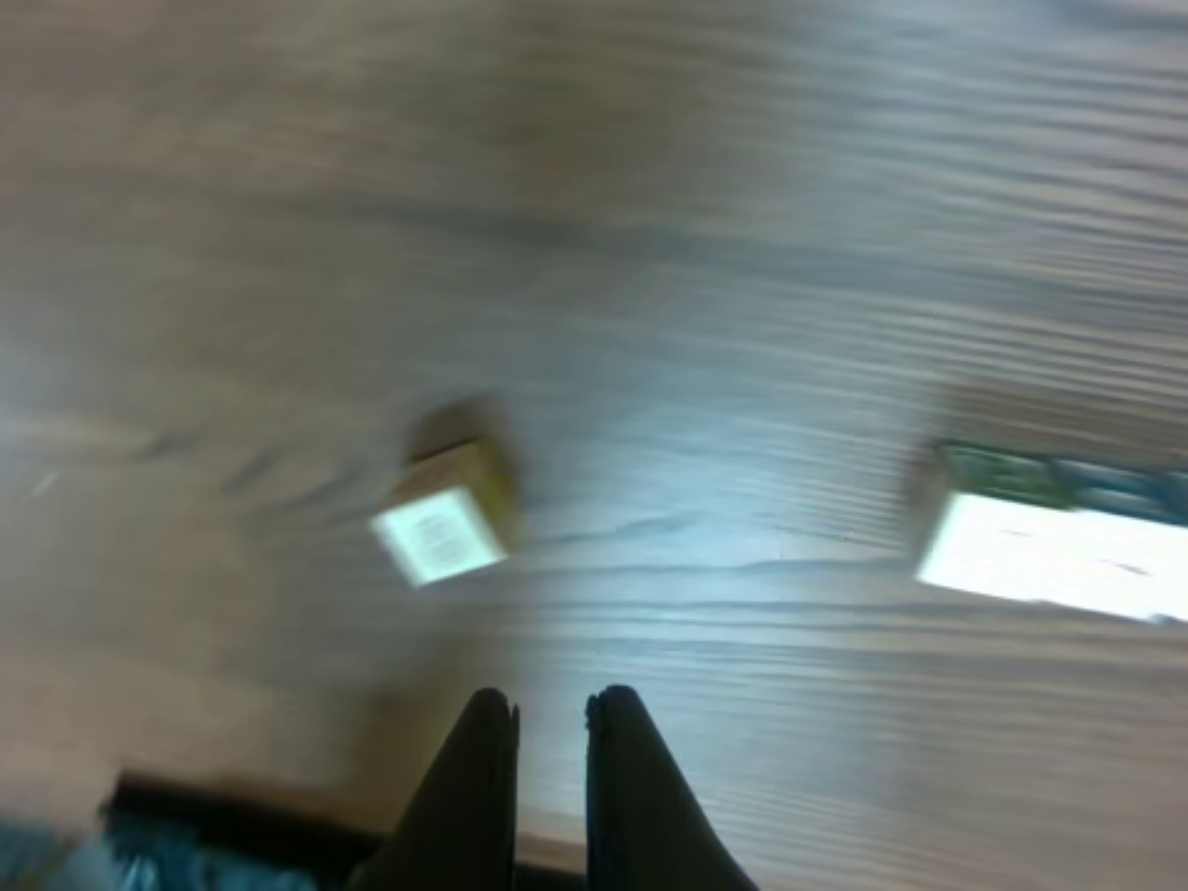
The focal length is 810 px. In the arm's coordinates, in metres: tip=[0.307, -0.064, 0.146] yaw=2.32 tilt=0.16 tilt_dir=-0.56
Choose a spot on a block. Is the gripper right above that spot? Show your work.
Block: pixel (446, 518)
Where the gripper would land: (624, 310)
Offset right in the image ≈ -0.047 m
Offset up in the image ≈ -0.060 m
Image right, in the arm's axes = (cos(yaw), sin(yaw)) = (cos(2.32), sin(2.32)) = (-0.681, 0.732)
Image up, in the arm's axes = (-sin(yaw), cos(yaw)) = (-0.732, -0.681)
Move = offset right × image right + offset up × image up = -0.047 × (-0.681, 0.732) + (-0.060) × (-0.732, -0.681) = (0.076, 0.006) m
Target = tip + move = (0.307, -0.064) + (0.076, 0.006) = (0.383, -0.058) m
Length of the move = √(0.076² + 0.006²) = 0.076 m
Lined up (within 0.02 m)? 0.076 ≥ 0.02, so no
